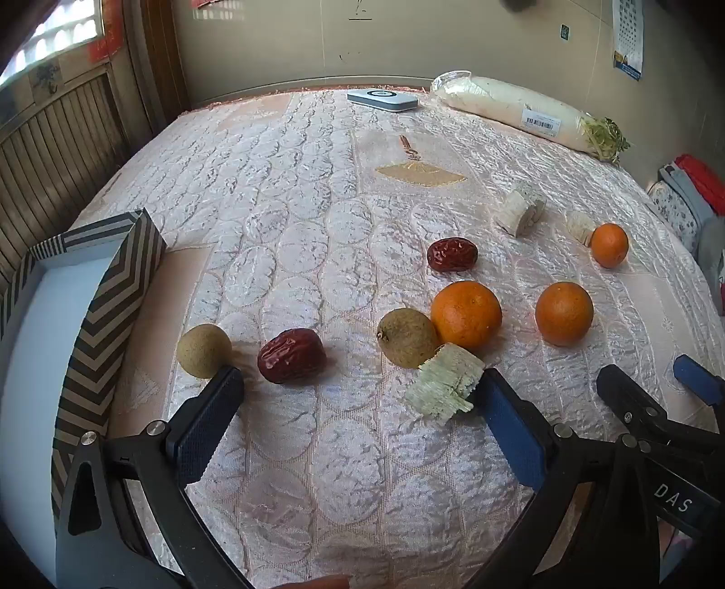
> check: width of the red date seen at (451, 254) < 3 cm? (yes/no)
Yes
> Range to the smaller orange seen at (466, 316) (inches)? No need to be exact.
The smaller orange seen at (466, 316) sits about 4 in away.
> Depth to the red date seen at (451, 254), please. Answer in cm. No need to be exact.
Close to 14 cm.
